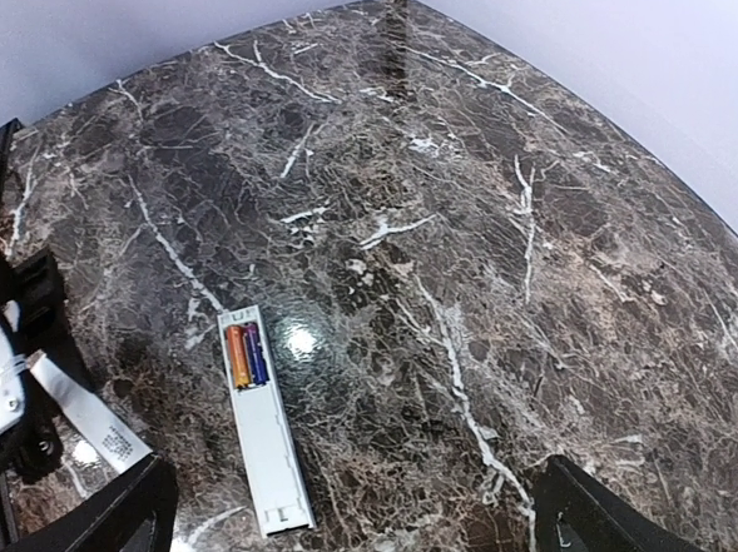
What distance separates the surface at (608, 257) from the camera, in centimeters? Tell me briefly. I'd say 33.2 cm.
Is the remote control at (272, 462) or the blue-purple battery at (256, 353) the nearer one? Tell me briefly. That would be the remote control.
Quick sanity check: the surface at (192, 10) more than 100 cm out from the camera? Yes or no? no
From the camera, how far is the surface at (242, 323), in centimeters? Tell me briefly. The depth is 27.7 cm.
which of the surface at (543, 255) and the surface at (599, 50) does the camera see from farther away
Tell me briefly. My answer is the surface at (599, 50).
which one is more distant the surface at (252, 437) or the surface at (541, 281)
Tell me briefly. The surface at (541, 281).
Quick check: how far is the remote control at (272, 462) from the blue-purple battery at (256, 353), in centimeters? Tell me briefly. Approximately 7.2 cm.
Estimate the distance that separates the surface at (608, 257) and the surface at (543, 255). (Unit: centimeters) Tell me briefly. Just about 6.4 cm.
